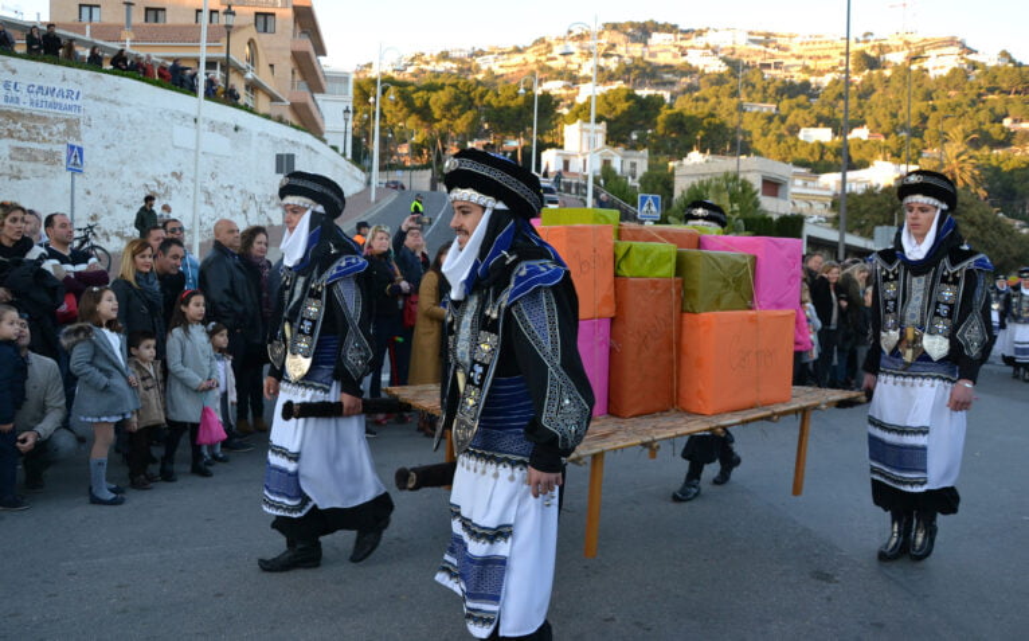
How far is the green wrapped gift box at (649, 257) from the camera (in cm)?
509.4
